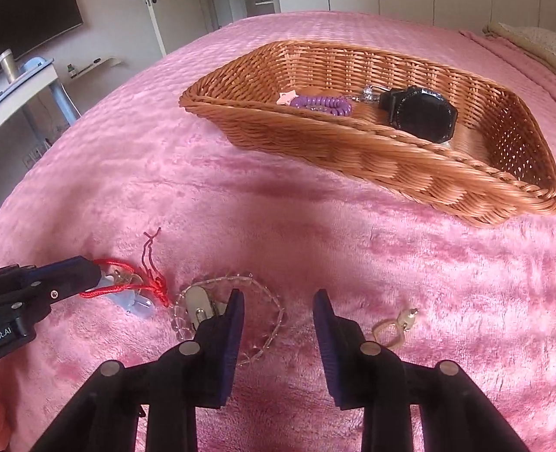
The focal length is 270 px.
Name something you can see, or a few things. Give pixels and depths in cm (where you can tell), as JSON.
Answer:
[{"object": "desk", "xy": [4, 95]}, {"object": "clear bead bracelet", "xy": [255, 334]}, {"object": "purple coil band", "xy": [324, 104]}, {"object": "black watch", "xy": [419, 110], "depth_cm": 16.1}, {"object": "gold earring", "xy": [393, 327], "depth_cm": 11.6}, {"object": "wicker basket", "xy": [367, 160], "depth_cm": 15.6}]

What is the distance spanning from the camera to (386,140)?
0.396ft

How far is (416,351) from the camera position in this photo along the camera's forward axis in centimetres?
10.7

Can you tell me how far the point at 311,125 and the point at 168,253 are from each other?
0.117 m

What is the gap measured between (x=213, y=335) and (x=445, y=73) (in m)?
0.300

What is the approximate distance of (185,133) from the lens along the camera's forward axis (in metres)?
0.256

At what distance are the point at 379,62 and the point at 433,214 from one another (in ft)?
0.602

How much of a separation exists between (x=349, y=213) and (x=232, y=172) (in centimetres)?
9.6

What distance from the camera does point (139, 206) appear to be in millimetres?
194

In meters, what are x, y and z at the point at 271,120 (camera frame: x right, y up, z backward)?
(-0.004, 0.062, -0.148)

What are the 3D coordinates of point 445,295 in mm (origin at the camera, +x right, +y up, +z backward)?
(92, -37, -122)

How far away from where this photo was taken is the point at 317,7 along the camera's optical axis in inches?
55.50

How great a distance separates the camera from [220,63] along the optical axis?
1.395ft

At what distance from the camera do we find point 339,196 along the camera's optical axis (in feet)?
0.574

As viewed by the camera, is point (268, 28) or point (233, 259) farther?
point (268, 28)

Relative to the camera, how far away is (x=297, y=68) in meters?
0.280

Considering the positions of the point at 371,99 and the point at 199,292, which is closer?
the point at 199,292

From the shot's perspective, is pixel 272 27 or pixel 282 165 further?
pixel 272 27
